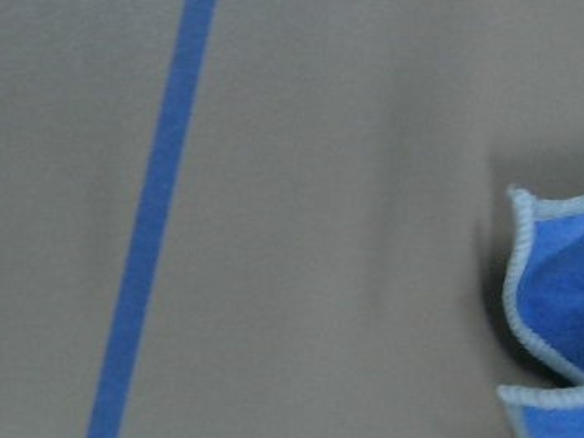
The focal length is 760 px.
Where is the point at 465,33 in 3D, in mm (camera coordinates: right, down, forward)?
(62, -66, 281)

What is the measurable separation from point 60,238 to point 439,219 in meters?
0.132

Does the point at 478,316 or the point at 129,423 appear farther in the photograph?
the point at 478,316

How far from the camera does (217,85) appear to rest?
0.838 feet

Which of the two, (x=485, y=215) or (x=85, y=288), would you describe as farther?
(x=485, y=215)

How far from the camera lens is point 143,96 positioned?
248 mm

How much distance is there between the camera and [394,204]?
0.896 feet

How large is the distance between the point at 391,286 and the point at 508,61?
0.093 meters

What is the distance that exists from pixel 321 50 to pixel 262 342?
102 mm

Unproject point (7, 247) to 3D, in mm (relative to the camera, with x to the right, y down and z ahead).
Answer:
(-90, 9, 236)

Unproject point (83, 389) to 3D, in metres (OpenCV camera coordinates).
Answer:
(-0.067, 0.055, 0.242)

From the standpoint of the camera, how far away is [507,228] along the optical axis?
0.285m

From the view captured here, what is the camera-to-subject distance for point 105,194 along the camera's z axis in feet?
0.802

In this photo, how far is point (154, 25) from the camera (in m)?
0.250

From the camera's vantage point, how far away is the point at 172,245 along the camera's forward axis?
0.822ft

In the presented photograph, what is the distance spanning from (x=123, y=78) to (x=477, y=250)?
13.9 cm

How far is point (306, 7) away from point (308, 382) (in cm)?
12.9

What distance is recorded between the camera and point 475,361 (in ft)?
0.923

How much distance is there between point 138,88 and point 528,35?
144 millimetres

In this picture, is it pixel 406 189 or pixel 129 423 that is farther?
pixel 406 189

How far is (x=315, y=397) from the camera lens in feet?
0.865
